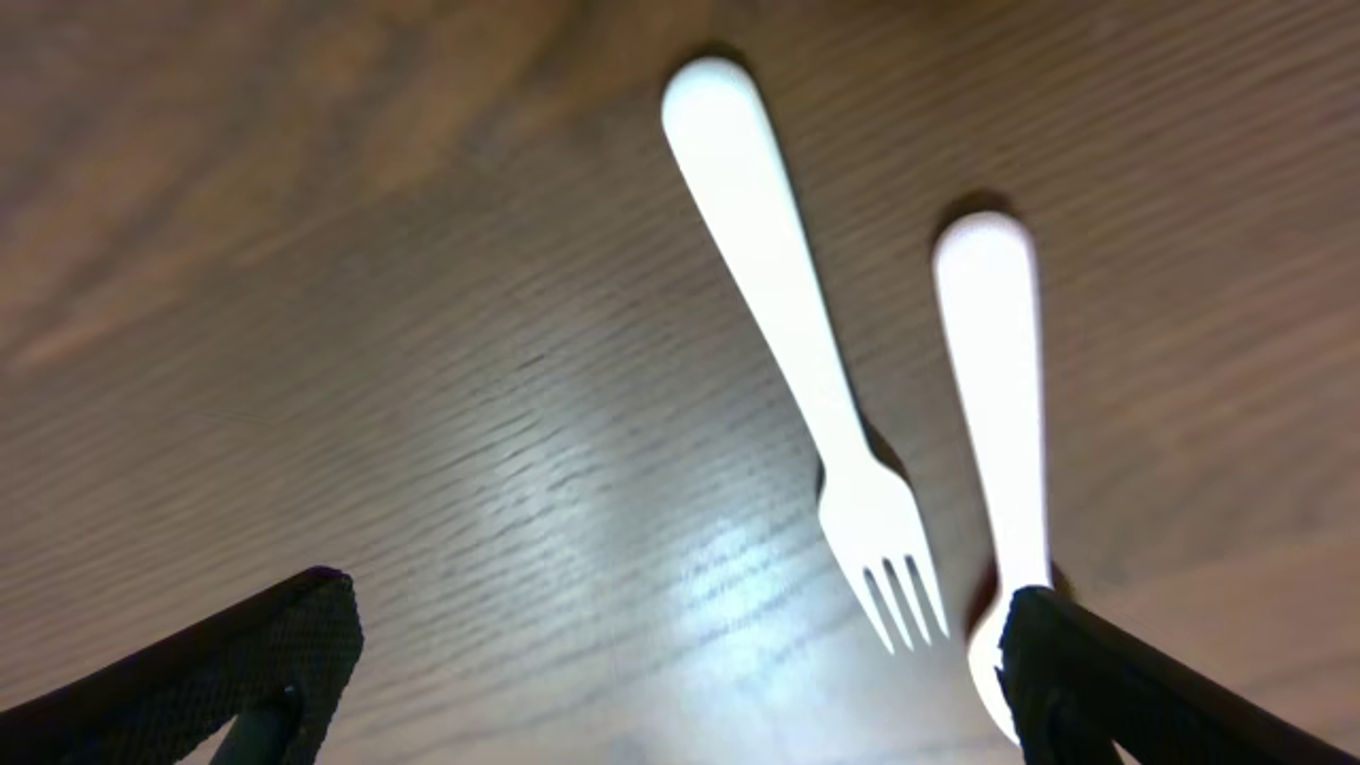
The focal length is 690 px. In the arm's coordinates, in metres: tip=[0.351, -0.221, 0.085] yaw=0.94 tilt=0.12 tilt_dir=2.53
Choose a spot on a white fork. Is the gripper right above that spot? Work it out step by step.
White fork: pixel (715, 120)
Where the gripper would land: (676, 401)
Error right in the image ≈ 0.009 m
Error up in the image ≈ 0.071 m
Image right, in the arm's axes = (cos(yaw), sin(yaw)) = (cos(0.94), sin(0.94)) = (0.590, 0.808)
Image up, in the arm's axes = (-sin(yaw), cos(yaw)) = (-0.808, 0.590)
Move = error right × image right + error up × image up = 0.009 × (0.590, 0.808) + 0.071 × (-0.808, 0.590) = (-0.052, 0.049) m
Goal = tip + move = (0.351, -0.221) + (-0.052, 0.049) = (0.299, -0.172) m
Length of the move = √((-0.052)² + 0.049²) = 0.071 m
Lined up (within 0.02 m)? 0.071 ≥ 0.02, so no
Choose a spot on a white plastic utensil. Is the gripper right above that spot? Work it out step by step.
White plastic utensil: pixel (984, 251)
Where the gripper would land: (676, 401)
Error right in the image ≈ 0.074 m
Error up in the image ≈ 0.041 m
Image right, in the arm's axes = (cos(yaw), sin(yaw)) = (cos(0.94), sin(0.94)) = (0.590, 0.808)
Image up, in the arm's axes = (-sin(yaw), cos(yaw)) = (-0.808, 0.590)
Move = error right × image right + error up × image up = 0.074 × (0.590, 0.808) + 0.041 × (-0.808, 0.590) = (0.011, 0.084) m
Goal = tip + move = (0.351, -0.221) + (0.011, 0.084) = (0.362, -0.137) m
Length of the move = √(0.011² + 0.084²) = 0.085 m
Lined up (within 0.02 m)? 0.085 ≥ 0.02, so no
